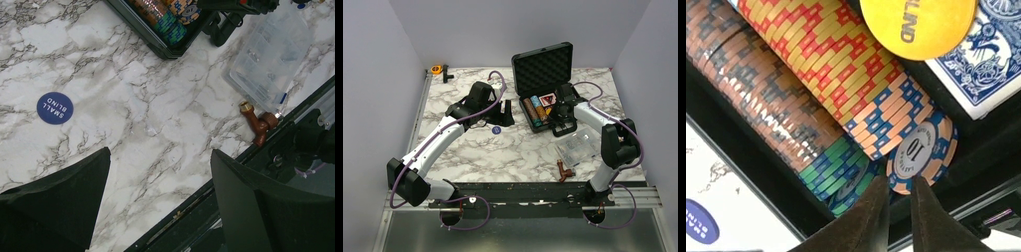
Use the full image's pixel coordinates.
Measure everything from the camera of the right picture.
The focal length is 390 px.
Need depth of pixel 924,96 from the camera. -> Roughly 16.6 centimeters.
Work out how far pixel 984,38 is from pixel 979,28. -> Roughly 0.4 centimeters.
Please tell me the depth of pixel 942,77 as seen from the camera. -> Roughly 15.8 centimeters.
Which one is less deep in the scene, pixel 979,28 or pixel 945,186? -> Pixel 979,28.
